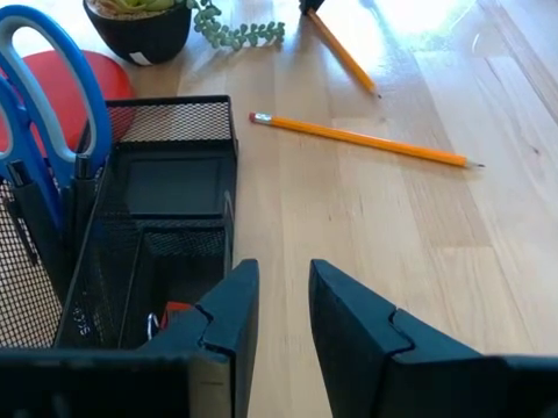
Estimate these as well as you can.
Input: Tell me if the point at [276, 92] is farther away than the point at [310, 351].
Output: Yep.
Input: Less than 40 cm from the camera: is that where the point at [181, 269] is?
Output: Yep.
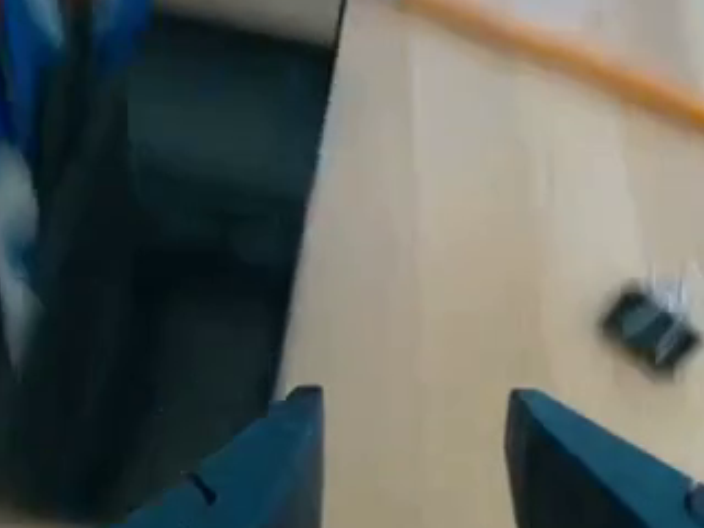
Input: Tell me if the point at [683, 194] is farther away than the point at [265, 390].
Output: Yep.
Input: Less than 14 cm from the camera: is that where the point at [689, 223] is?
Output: Nope.
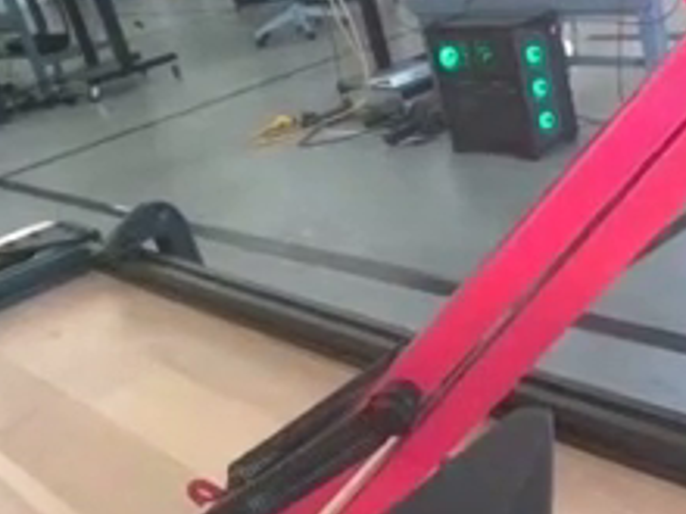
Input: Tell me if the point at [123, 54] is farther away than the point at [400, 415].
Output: Yep.
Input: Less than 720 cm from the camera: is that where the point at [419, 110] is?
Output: Yep.
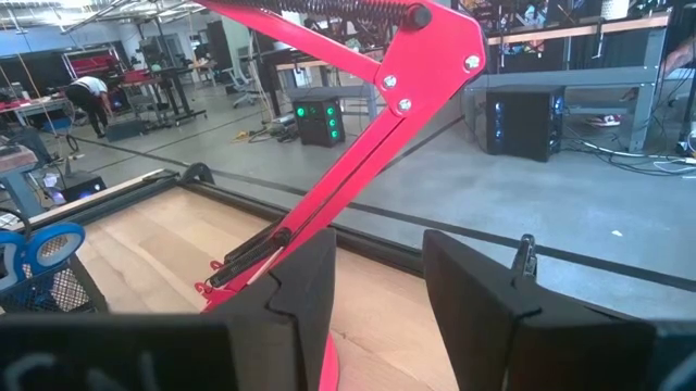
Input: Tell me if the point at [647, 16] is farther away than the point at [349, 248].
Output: Yep.
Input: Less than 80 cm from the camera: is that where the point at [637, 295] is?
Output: Nope.
